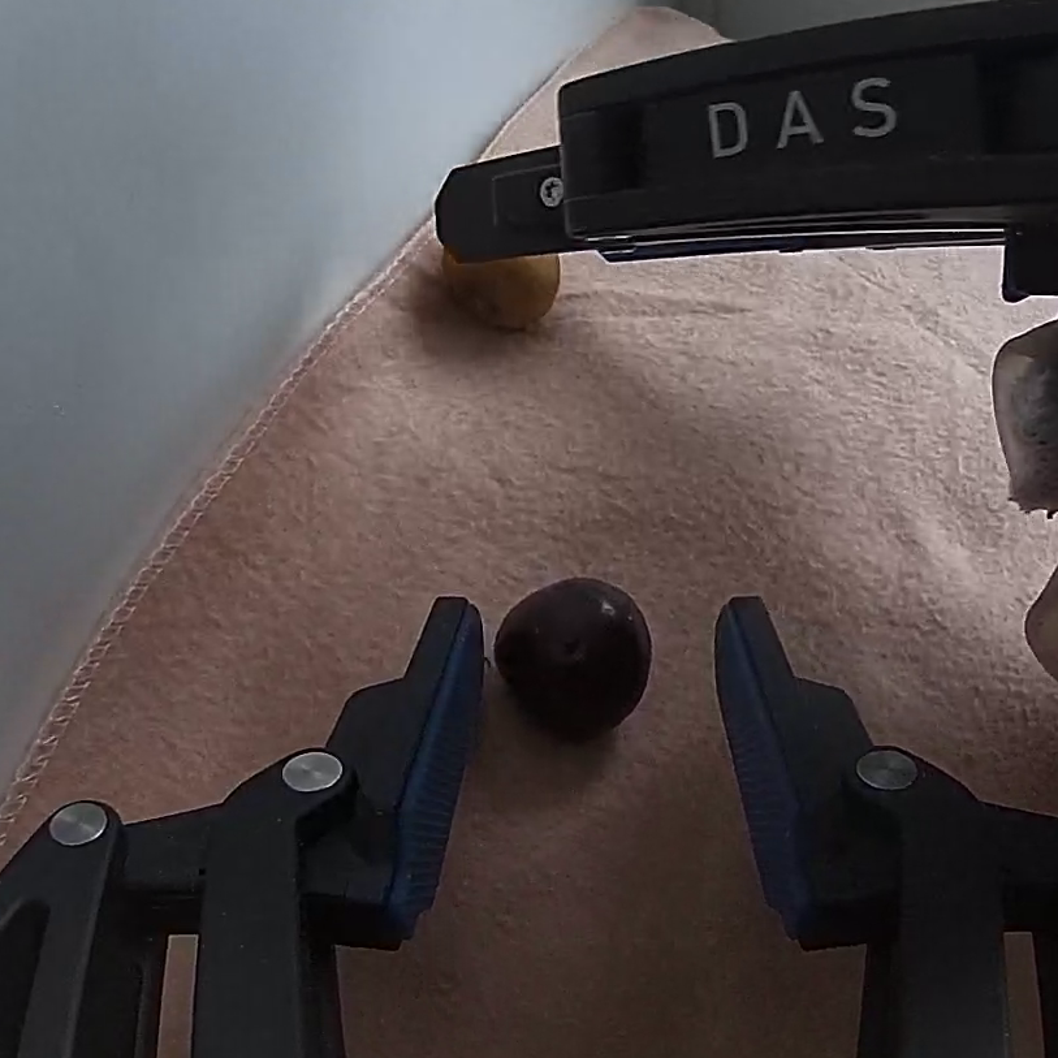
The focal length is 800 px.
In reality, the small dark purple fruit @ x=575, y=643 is 2.4 centimetres wide.
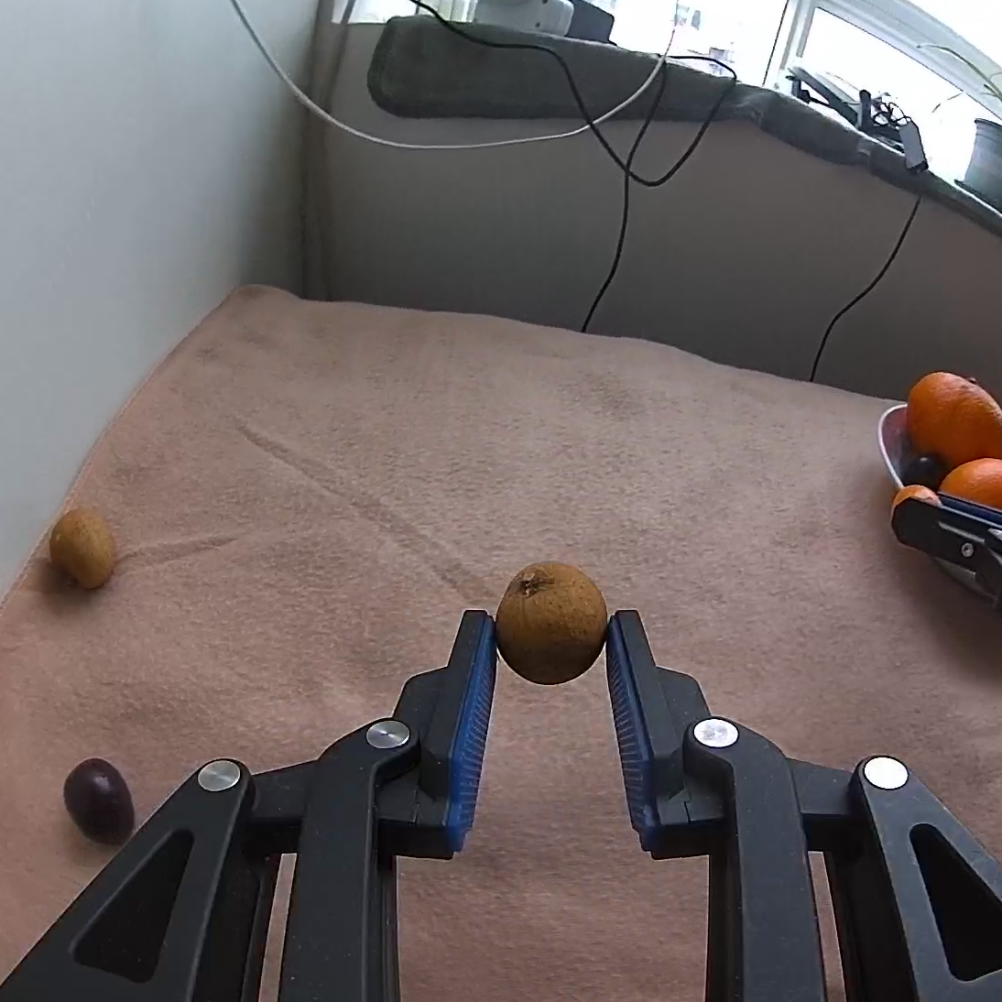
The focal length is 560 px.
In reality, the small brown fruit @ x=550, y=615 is 2.3 centimetres wide.
